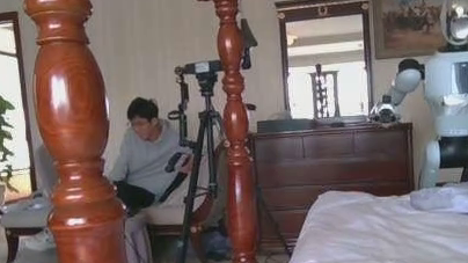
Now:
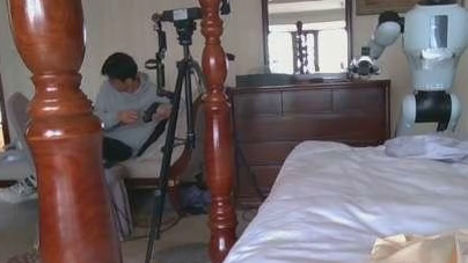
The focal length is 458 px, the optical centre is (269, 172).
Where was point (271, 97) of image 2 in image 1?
[292, 142]
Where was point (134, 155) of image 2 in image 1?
[157, 201]
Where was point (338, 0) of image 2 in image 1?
[357, 42]
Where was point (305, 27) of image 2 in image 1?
[324, 68]
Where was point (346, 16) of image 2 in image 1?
[366, 59]
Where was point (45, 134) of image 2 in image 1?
[68, 223]
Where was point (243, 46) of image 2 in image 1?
[264, 93]
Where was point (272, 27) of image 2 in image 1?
[292, 69]
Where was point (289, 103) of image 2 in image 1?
[310, 148]
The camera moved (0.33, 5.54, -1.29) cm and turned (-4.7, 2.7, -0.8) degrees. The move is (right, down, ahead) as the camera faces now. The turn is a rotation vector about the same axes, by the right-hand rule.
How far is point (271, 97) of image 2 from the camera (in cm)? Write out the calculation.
Same point in image 1: (292, 142)
Lens distortion: small
Corrected for the turn = (292, 142) rotated by (4.7, -2.7, 0.8) degrees = (271, 104)
Shift in y = 104 − 97 = 7 px, too small to triangulate
Estimated depth ≈ 326.7 cm
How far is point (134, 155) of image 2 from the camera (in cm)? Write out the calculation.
Same point in image 1: (157, 201)
Lens distortion: small
Corrected for the turn = (157, 201) rotated by (4.7, -2.7, 0.8) degrees = (134, 162)
Shift in y = 162 − 155 = 7 px, too small to triangulate
Estimated depth ≈ 332.8 cm
